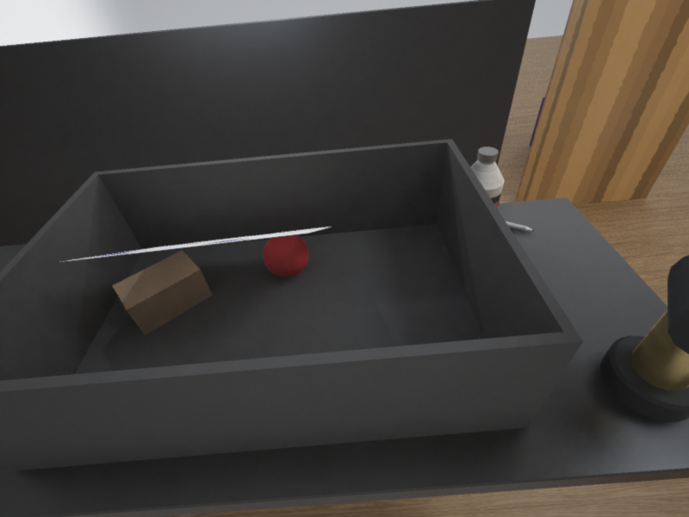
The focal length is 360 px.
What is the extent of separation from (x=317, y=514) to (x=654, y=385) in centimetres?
87.2

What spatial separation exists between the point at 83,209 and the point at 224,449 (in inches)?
16.54

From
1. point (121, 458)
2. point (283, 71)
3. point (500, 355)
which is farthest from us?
point (283, 71)

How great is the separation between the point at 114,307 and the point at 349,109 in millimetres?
715

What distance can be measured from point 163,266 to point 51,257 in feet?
0.456

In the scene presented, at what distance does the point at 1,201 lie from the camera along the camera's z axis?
109.3 centimetres

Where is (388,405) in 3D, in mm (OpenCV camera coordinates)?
(44, 147, 360)

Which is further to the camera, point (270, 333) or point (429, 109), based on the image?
point (429, 109)

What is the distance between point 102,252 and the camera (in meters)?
0.591

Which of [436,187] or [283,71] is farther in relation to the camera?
[283,71]

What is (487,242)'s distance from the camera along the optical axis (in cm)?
46.0

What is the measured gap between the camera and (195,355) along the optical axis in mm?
518

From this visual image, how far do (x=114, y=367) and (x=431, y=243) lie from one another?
1.778 feet

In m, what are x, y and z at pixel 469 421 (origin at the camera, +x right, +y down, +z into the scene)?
(0.138, 0.179, 0.396)

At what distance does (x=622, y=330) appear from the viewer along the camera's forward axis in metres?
0.500

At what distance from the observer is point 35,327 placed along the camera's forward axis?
45.4 centimetres

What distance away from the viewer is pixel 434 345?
308 mm

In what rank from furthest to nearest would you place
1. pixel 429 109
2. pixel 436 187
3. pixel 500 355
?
pixel 429 109 > pixel 436 187 > pixel 500 355

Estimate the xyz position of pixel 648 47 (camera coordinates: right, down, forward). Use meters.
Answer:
(1.165, -0.808, 1.382)

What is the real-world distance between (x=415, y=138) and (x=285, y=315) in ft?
2.272

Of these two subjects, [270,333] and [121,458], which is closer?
[121,458]

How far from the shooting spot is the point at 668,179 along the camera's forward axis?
1.969 meters

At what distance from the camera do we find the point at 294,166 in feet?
1.983
